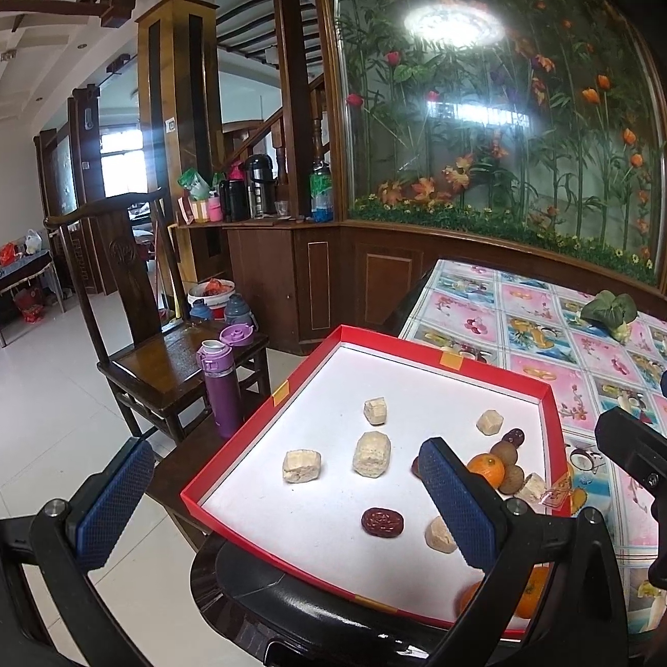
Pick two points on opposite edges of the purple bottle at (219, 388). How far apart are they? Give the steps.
Physical span: about 6.0 cm
Endpoints: (207, 391), (238, 385)
Span in pixels = sqrt((238 - 207)^2 + (391 - 385)^2) = 32 px
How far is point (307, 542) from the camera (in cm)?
17.6
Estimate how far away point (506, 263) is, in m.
1.109
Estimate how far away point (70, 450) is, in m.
1.192
